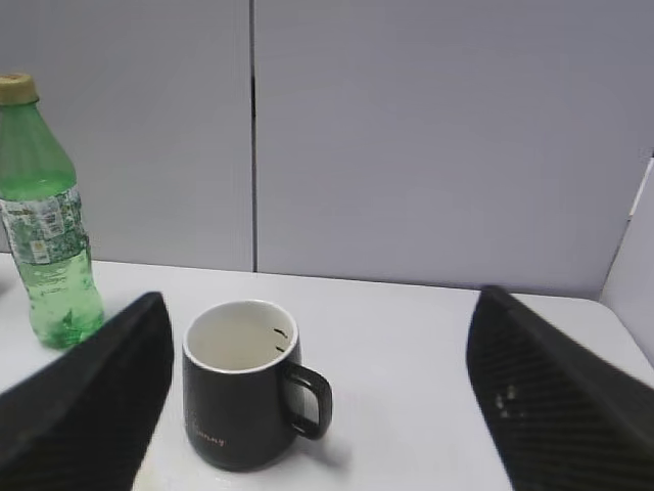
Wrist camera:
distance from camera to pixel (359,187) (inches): 20
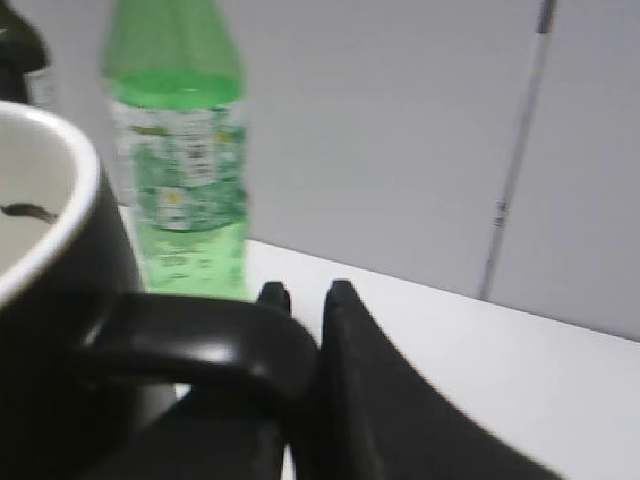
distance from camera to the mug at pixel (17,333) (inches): 3
